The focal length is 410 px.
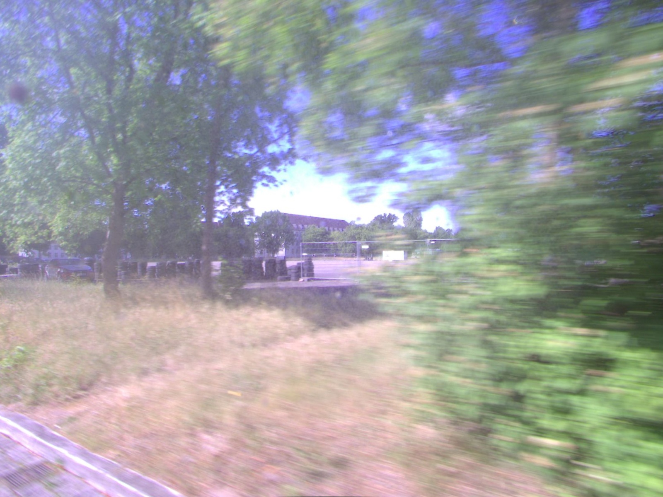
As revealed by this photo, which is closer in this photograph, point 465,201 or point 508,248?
point 508,248

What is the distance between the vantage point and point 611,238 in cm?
225

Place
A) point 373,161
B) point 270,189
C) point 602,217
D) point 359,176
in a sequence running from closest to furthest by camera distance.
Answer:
point 602,217 → point 359,176 → point 373,161 → point 270,189

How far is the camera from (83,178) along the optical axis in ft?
35.1

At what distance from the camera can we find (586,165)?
6.53 feet

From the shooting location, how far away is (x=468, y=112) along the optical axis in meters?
1.80

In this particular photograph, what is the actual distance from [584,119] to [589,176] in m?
1.23

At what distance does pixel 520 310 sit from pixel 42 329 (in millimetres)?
7199

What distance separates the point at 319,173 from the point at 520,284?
148 cm

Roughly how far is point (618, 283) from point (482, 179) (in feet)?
3.43

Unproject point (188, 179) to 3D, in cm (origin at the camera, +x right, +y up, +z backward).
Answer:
(-400, 186, -1134)

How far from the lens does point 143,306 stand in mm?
8634

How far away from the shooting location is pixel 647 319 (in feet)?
8.41

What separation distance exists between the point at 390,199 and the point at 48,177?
8140 mm

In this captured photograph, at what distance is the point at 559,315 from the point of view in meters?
2.51

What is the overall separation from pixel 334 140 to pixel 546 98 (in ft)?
5.71

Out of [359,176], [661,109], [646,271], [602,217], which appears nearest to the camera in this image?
[661,109]

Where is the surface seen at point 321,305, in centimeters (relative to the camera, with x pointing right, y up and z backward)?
(-19, -105, -775)

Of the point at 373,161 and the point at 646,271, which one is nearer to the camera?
the point at 646,271

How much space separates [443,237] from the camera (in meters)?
3.47

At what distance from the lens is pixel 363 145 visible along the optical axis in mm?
2958

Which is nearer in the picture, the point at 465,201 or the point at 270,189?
the point at 465,201

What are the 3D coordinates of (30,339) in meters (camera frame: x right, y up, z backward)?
(-4.63, -1.35, -6.15)
